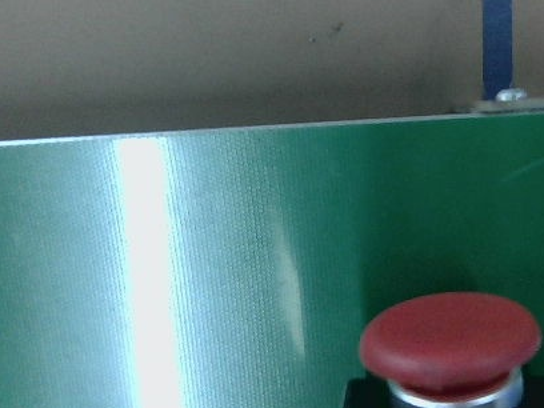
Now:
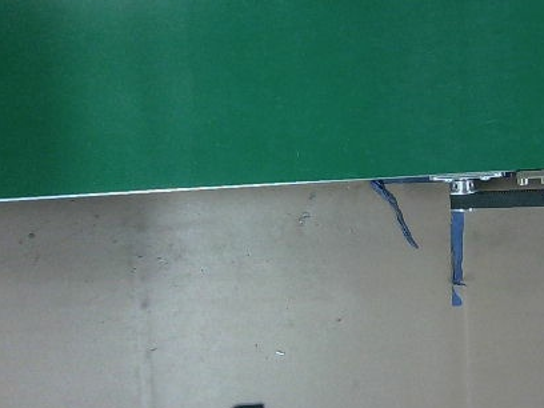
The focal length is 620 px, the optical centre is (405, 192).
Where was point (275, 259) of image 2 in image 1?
out of view
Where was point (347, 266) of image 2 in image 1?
out of view
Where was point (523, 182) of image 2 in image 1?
out of view
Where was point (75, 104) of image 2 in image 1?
out of view
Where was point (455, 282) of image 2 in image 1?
out of view
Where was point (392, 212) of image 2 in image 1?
out of view
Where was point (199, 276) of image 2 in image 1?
out of view
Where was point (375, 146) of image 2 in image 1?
out of view
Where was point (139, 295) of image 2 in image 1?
out of view
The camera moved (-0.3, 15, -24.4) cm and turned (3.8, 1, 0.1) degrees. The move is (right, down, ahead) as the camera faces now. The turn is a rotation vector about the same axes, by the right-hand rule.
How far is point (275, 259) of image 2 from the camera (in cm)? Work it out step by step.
Match in image 1: out of view, so can't triangulate
Estimated depth ≈ 48.0 cm
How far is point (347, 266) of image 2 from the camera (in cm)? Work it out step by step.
Match in image 1: out of view, so can't triangulate
Estimated depth ≈ 47.9 cm
